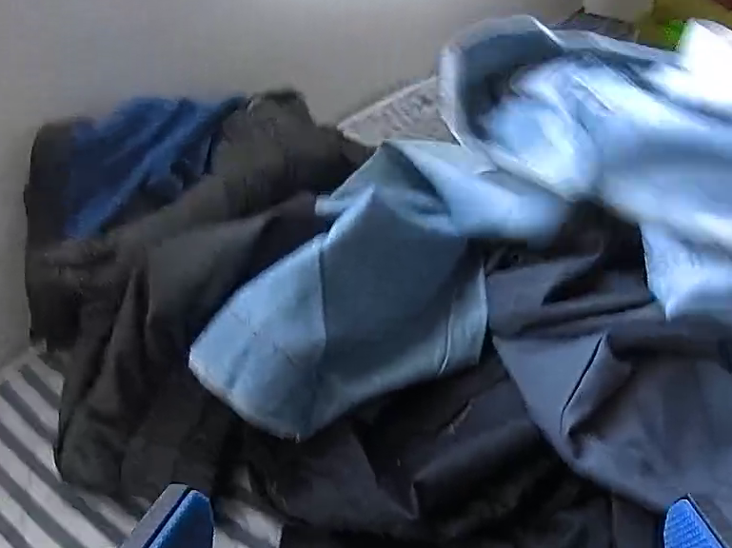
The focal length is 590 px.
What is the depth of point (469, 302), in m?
0.271
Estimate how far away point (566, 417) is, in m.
0.211
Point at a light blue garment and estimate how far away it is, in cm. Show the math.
Position in the image: (375, 307)
Edges: (262, 428), (499, 170)
Size in pixels = sqrt((499 - 262)^2 + (428 - 170)^2) = 350 px
Physical size: about 16.3 cm
Distance from the camera = focal length * physical size / size in pixels = 590 * 16.3 / 350 = 27.5 cm
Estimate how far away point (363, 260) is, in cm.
26.1
